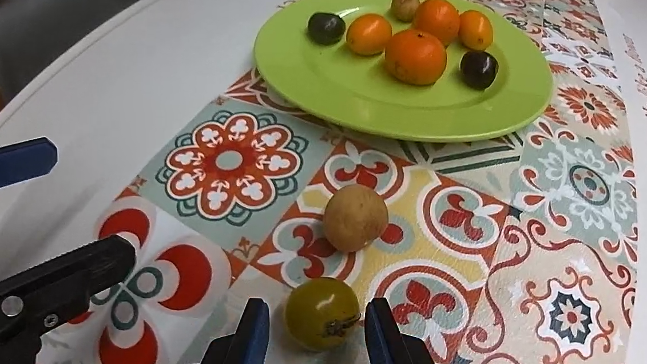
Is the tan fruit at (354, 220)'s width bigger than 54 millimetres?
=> No
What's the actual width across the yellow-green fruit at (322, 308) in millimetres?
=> Approx. 28 millimetres
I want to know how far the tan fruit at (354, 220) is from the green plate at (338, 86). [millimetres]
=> Approx. 114 millimetres
